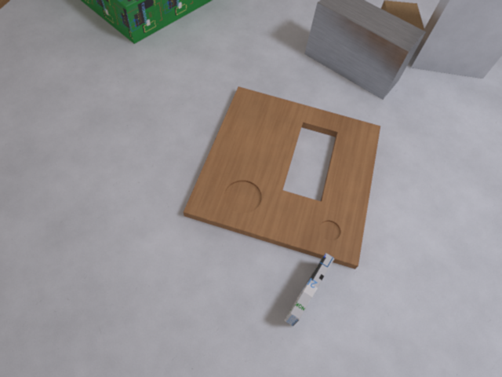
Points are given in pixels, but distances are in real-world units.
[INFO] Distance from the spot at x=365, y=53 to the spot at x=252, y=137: 202 millimetres
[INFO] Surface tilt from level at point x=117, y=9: 90°
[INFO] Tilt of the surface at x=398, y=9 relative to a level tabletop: 0°
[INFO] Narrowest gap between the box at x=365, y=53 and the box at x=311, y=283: 281 millimetres
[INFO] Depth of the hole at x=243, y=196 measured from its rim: 4 millimetres
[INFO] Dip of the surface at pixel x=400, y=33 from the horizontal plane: 0°
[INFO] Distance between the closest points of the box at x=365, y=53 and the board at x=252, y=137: 61 millimetres
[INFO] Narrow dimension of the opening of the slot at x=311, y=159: 49 millimetres
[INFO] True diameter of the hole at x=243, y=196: 45 millimetres
